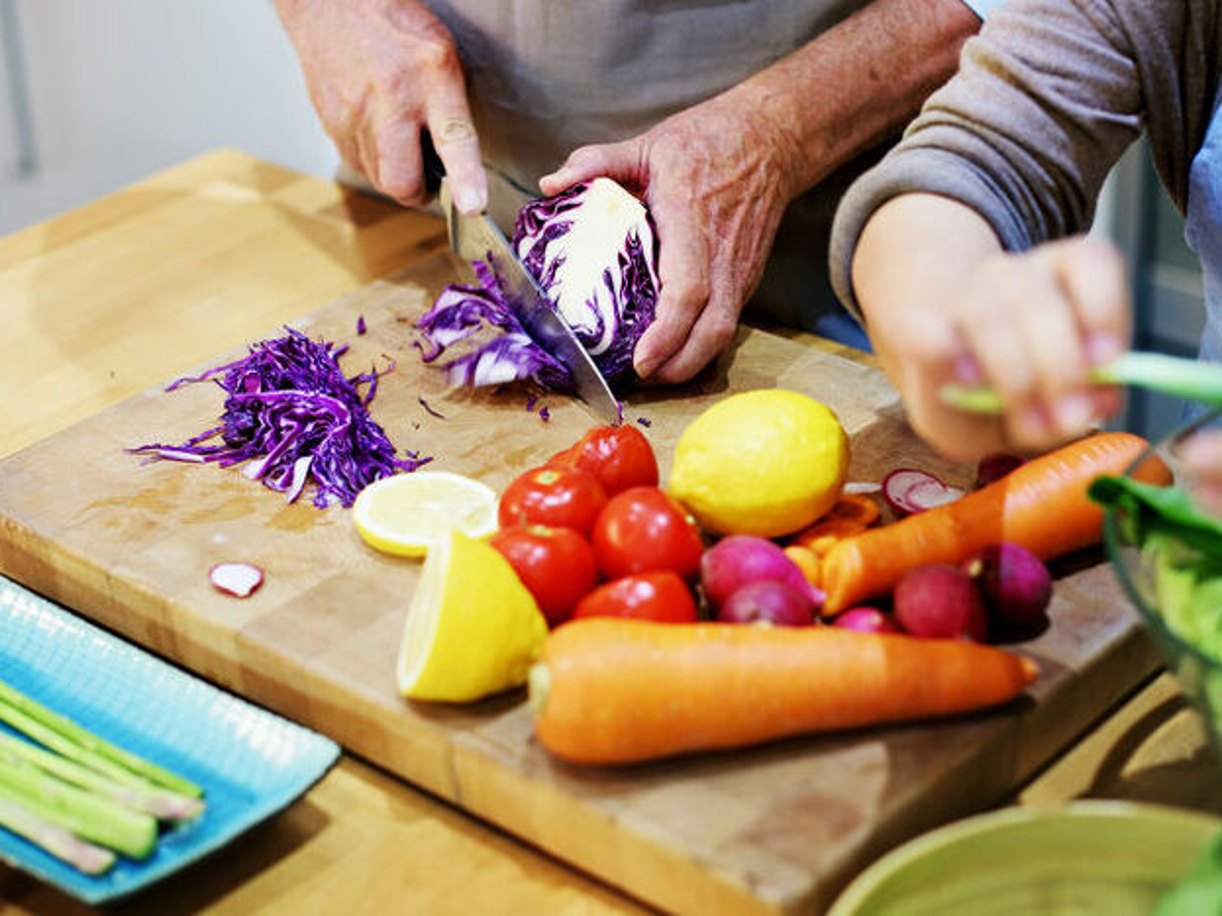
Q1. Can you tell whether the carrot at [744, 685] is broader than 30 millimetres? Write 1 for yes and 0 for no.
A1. 1

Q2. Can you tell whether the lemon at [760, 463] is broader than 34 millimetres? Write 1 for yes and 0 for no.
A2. 1

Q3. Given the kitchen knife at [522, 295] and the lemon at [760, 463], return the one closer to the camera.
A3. The lemon is the nearer one.

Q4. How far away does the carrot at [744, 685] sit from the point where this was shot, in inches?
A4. Its depth is about 36.2 inches.

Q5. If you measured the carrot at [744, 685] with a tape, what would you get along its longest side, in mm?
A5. Probably 184 millimetres.

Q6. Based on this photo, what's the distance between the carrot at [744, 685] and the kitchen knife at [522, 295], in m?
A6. It's about 0.354 metres.

